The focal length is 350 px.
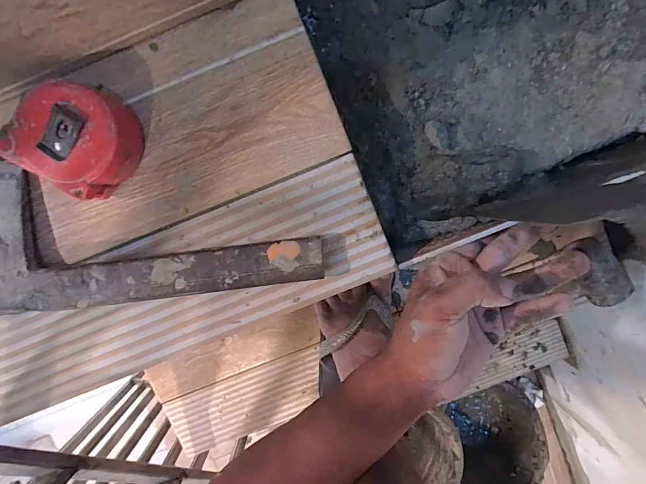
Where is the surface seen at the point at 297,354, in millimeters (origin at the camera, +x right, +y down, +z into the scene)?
(-39, 173, 556)

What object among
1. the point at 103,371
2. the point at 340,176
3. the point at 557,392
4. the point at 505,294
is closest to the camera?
the point at 505,294

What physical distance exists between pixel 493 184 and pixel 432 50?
0.128 m

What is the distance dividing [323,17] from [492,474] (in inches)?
47.86

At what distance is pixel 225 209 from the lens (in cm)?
28.3

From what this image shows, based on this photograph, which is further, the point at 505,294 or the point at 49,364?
the point at 49,364

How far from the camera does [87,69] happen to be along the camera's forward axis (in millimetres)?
263

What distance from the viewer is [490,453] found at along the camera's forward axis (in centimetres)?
103.2

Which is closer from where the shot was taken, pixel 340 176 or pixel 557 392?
pixel 340 176

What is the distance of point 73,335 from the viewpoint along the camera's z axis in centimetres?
29.9

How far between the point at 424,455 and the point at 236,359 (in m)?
0.461

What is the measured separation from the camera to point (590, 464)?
976 mm

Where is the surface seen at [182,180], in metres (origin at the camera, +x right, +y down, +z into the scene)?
(-0.110, -0.049, 0.279)

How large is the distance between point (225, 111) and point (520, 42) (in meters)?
0.262

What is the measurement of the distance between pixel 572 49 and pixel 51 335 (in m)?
0.509

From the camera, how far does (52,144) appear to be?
0.239m

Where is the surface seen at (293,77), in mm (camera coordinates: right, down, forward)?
(-22, -127, 267)

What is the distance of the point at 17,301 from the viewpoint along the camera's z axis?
27.4cm

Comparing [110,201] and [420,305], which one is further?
[110,201]

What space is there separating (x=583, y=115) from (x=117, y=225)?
416 mm

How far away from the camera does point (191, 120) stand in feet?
0.893

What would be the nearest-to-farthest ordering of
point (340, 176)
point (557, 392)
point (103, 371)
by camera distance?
point (340, 176) < point (103, 371) < point (557, 392)

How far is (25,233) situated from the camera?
281 mm
